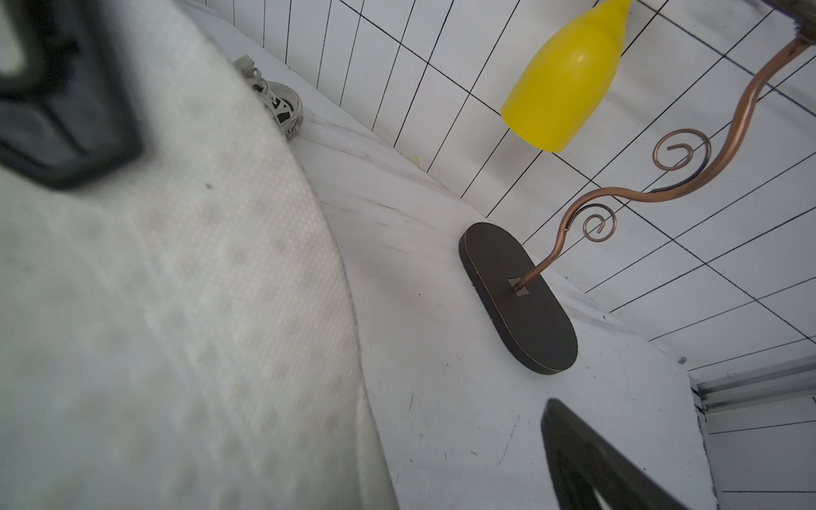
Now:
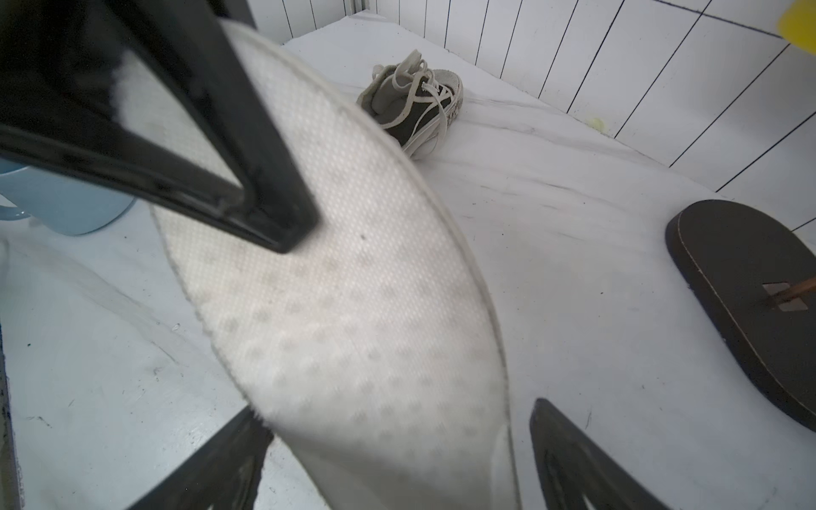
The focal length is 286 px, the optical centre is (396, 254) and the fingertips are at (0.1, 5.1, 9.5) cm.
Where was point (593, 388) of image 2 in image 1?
[415, 373]
